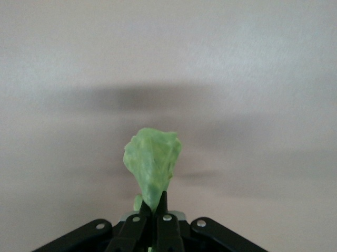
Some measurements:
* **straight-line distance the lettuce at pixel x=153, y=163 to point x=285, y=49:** 18.6 cm.
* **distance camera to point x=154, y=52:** 23.0 cm.
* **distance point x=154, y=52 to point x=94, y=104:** 9.8 cm.
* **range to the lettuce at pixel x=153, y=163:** 14.2 cm.
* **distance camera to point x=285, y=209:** 25.3 cm.
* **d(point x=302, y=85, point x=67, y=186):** 32.0 cm.
